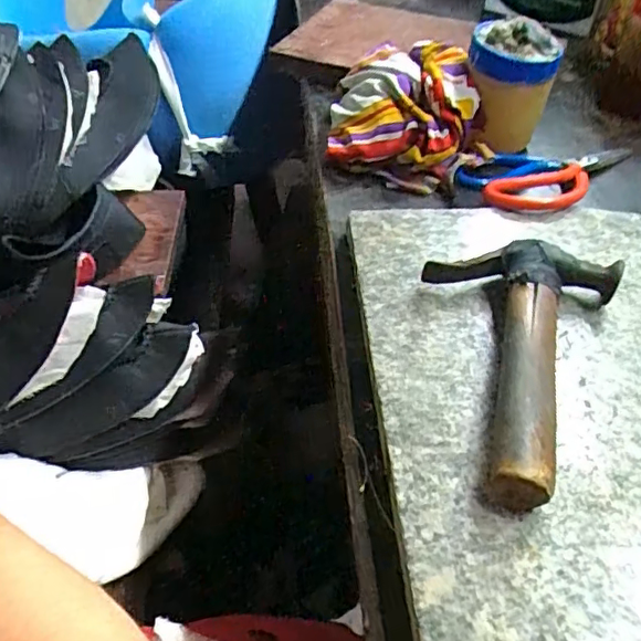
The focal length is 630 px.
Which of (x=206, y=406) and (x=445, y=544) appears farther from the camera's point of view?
(x=206, y=406)

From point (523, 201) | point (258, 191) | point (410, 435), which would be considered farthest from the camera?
point (258, 191)

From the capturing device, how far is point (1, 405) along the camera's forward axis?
0.557m

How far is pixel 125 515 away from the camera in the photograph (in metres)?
0.577

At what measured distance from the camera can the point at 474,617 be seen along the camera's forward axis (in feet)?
0.893

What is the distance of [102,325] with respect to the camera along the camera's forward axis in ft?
1.846

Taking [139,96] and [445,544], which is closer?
[445,544]

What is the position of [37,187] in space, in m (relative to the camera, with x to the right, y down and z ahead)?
(-0.302, -0.142, 0.674)

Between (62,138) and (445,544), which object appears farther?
(62,138)

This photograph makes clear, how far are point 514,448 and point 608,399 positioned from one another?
0.090 m

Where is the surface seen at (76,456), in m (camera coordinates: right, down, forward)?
(-0.227, 0.127, 0.589)

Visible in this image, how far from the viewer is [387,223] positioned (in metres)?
0.464

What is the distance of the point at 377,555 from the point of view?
313 millimetres

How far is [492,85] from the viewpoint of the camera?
0.519 m

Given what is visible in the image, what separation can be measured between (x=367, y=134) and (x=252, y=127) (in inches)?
14.64

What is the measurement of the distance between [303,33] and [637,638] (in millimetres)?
642

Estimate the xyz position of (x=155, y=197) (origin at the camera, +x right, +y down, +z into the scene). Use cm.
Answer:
(-20.9, -15.6, 79.9)

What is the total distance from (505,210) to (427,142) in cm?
8.9

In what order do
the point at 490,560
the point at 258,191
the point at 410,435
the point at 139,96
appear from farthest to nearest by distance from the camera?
the point at 258,191, the point at 139,96, the point at 410,435, the point at 490,560

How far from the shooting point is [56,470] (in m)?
0.577

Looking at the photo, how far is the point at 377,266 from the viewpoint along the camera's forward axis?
1.417 feet

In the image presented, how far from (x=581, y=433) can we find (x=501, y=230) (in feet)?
0.579

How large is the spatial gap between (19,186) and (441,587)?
58.7 centimetres
